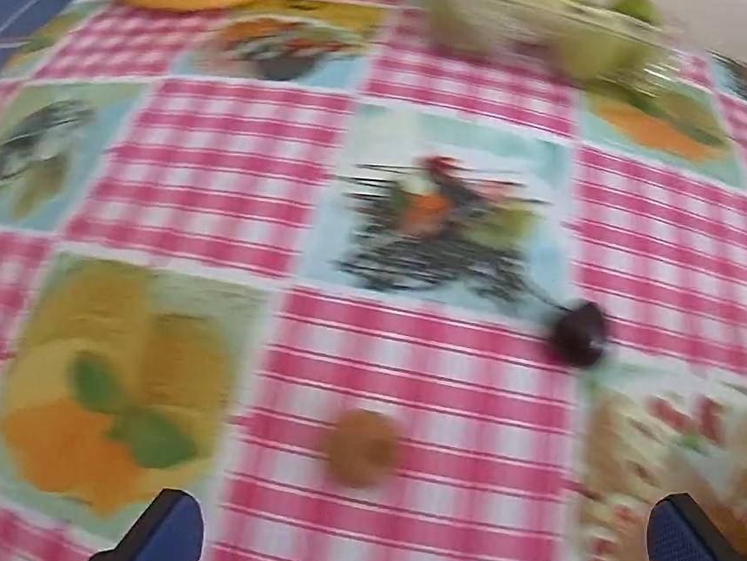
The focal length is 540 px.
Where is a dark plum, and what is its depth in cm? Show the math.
Position in the image: (579, 333)
Edge pixels: (577, 303), (577, 368)
Size in the image = 368 - 303 = 65 px
Real size ~ 2.5 cm
Depth = focal length * real size / size in the image = 540 * 2.5 / 65 = 20.8 cm
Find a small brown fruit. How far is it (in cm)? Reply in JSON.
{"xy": [359, 448], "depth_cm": 16.7}
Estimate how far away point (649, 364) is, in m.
0.22
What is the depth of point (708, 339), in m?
0.23
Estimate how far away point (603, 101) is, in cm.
29.4
